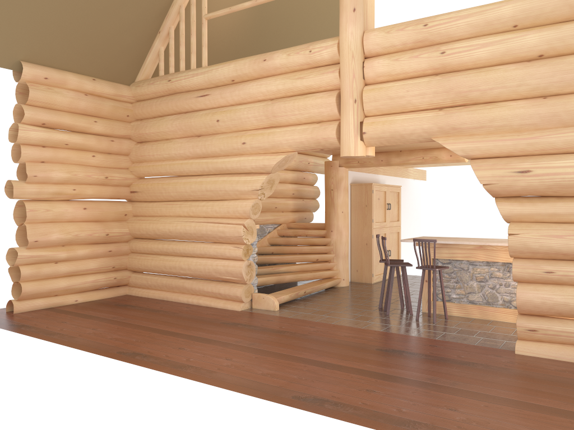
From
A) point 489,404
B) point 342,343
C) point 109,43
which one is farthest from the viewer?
point 109,43

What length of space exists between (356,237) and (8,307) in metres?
7.47

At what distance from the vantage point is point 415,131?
22.9 feet

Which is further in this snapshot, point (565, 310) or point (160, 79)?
point (160, 79)

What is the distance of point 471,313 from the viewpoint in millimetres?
8183

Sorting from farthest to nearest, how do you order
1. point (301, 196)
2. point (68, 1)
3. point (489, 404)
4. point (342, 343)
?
point (301, 196) → point (68, 1) → point (342, 343) → point (489, 404)

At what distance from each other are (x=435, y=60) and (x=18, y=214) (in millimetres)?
7590

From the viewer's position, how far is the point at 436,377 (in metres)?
5.31

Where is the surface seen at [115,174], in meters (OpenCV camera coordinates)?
(-3.49, -0.82, 10.13)

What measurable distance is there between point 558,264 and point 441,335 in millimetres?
1872

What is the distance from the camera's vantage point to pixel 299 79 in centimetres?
810

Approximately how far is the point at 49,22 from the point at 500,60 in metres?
7.25

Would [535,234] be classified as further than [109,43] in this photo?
No

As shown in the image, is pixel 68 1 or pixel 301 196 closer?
pixel 68 1

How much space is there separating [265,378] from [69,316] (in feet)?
15.2

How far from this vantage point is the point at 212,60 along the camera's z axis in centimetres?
1154

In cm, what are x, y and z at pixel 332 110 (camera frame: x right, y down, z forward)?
(70, -163, 773)

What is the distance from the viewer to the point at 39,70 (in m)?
8.78

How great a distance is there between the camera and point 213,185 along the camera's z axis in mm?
9182

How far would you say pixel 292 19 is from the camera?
12.4 metres

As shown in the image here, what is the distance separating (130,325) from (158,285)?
2.29 meters

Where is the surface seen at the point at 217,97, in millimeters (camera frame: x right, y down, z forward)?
(-1279, -2163, 9113)

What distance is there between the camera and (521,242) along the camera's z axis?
6.17 metres
